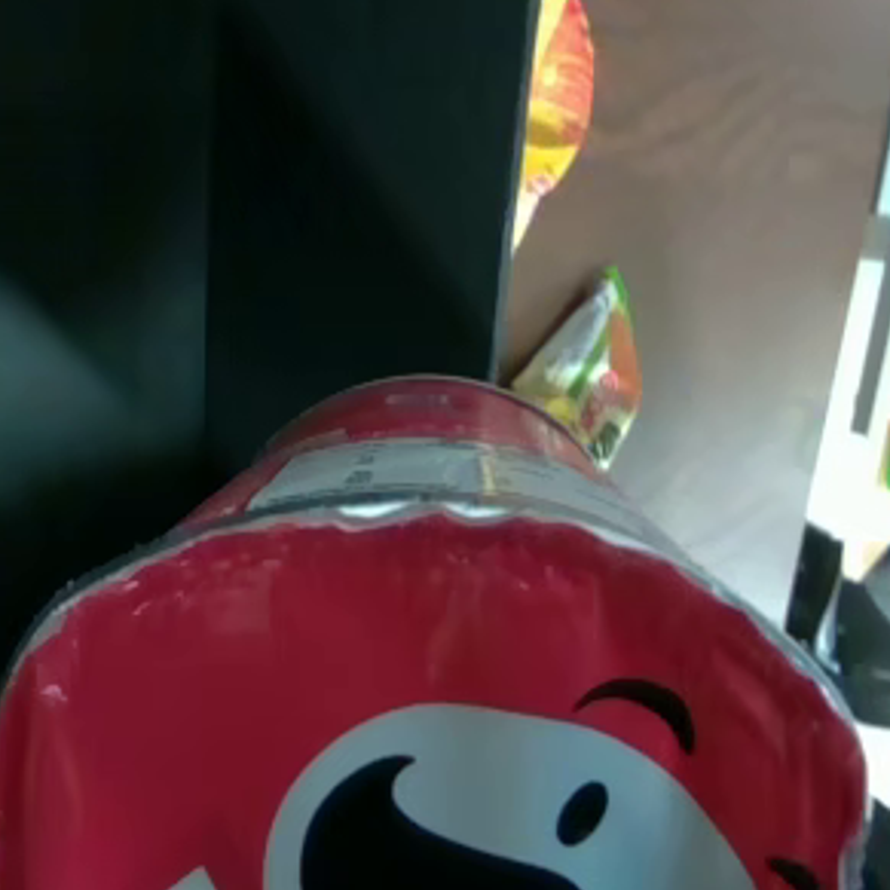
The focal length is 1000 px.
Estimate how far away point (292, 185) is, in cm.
20.5
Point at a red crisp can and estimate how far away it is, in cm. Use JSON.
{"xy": [408, 723], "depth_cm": 5.9}
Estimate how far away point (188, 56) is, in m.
0.207
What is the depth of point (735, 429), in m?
0.632
